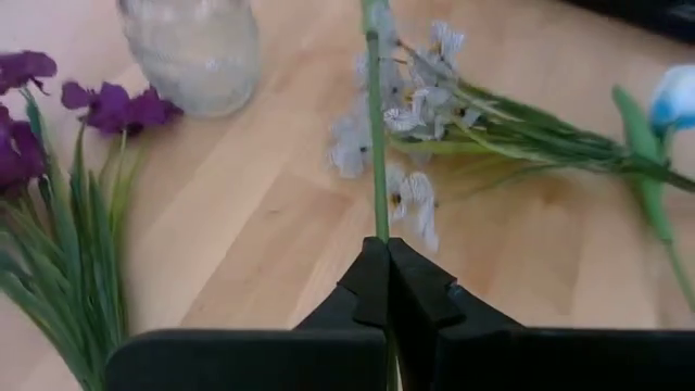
How much extra depth does the spot at pixel (515, 313) have over the spot at pixel (89, 325)? A rough figure will do. 0.03 metres.
In terms of distance to the camera, which is greater: the spot at pixel (406, 36) or the spot at pixel (318, 131)? The spot at pixel (406, 36).
What's the extra depth of the spot at pixel (48, 19) beyond the spot at pixel (133, 48)? A rough figure will do. 0.07 metres.
camera to the spot at pixel (662, 59) distance pls
A rough figure will do. 0.30 metres.
What's the distance between the spot at pixel (89, 325) and the spot at pixel (48, 19)? A rough figure will do. 0.25 metres.
